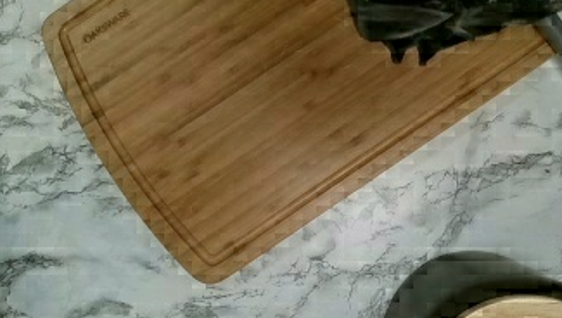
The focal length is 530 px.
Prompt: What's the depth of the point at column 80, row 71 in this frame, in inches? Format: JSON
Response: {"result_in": 19.9}

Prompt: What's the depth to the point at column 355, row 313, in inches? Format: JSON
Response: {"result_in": 19.1}

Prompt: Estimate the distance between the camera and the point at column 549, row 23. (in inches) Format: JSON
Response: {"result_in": 17.6}

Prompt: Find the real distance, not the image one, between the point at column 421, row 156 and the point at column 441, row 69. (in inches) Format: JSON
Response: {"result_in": 3.2}

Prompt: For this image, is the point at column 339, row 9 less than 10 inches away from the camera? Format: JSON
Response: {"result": false}

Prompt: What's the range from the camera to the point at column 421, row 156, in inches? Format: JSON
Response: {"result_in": 19.2}

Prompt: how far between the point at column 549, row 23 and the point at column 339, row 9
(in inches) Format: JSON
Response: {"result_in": 7.2}

